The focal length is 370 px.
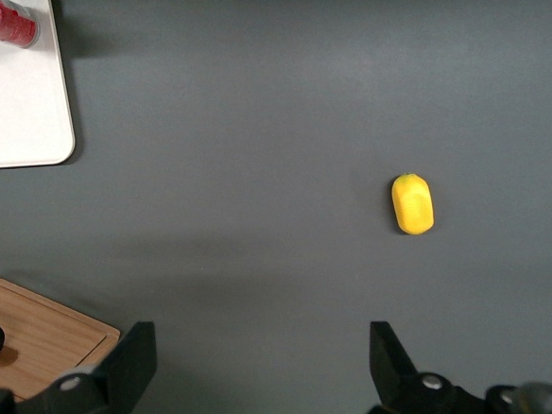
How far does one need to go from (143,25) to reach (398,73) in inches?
13.37

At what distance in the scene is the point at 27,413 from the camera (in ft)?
0.312

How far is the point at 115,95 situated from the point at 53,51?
99 mm

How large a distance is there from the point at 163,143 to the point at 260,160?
0.449 feet

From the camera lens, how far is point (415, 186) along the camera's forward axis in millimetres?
459

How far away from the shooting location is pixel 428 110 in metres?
0.477

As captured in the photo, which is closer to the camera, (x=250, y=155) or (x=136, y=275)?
(x=250, y=155)

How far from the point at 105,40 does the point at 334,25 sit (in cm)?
30.2

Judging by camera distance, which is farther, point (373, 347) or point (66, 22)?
point (66, 22)

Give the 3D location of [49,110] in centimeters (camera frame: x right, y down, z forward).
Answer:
(-31.2, -13.4, 50.0)

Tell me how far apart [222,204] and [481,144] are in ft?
1.192

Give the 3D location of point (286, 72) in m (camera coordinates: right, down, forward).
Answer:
(0.014, -0.177, 0.476)

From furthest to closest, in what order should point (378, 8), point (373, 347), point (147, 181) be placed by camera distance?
point (147, 181), point (378, 8), point (373, 347)

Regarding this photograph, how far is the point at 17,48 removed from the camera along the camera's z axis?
488mm

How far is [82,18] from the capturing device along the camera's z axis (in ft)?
1.562

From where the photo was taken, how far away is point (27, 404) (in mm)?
99

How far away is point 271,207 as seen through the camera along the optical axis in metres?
0.515

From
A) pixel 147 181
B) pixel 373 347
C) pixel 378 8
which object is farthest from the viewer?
pixel 147 181

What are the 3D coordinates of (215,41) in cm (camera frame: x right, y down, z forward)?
(-8.0, -21.7, 47.3)

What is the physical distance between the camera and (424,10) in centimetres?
45.3

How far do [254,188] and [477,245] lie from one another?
32.6cm

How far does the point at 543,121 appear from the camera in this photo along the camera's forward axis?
473 millimetres
